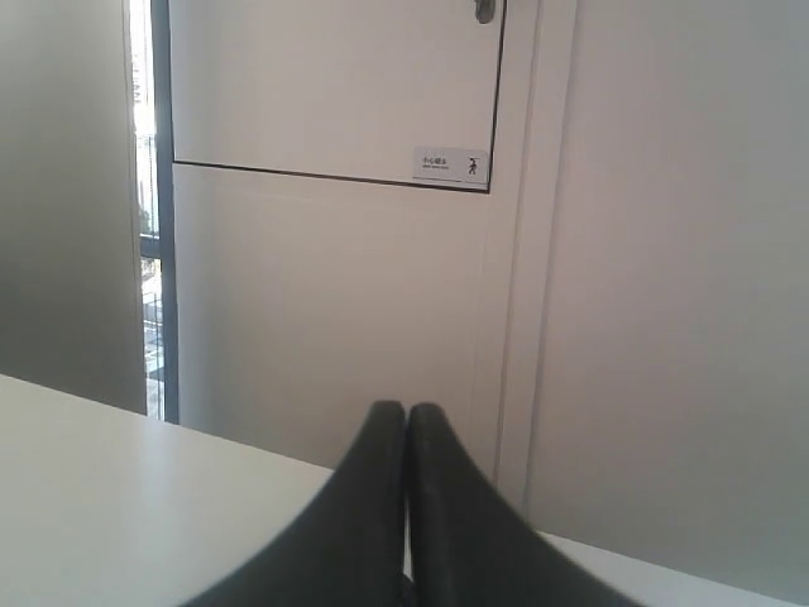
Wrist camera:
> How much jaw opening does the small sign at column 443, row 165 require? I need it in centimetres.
about 6.6 centimetres
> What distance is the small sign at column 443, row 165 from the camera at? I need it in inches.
about 46.9 inches
